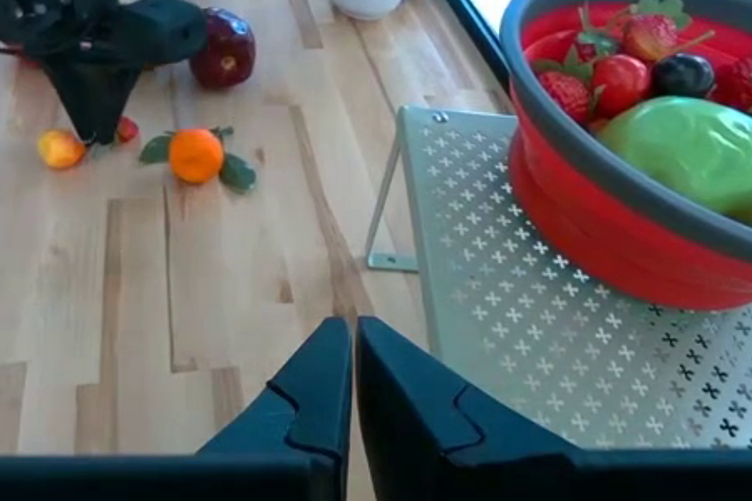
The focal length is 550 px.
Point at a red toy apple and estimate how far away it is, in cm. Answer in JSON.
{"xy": [223, 62], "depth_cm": 49.5}
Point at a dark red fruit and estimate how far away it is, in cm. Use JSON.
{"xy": [622, 72], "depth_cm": 24.8}
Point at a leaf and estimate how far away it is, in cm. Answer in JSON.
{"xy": [238, 173], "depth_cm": 45.1}
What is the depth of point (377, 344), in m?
0.09
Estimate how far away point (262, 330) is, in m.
0.37
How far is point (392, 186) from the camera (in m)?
0.47
